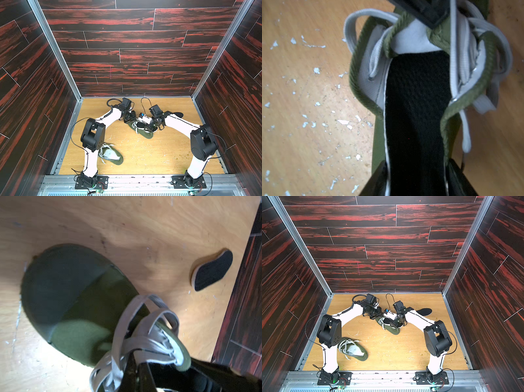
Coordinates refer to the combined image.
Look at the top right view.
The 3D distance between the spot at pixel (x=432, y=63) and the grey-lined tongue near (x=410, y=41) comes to 2 centimeters.
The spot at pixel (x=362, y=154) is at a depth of 18 centimeters.
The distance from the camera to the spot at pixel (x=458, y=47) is 7 centimeters.
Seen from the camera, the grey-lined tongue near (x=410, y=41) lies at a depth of 9 centimeters.
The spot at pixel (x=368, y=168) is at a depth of 18 centimeters.
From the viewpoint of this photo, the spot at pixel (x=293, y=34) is 20 centimeters away.
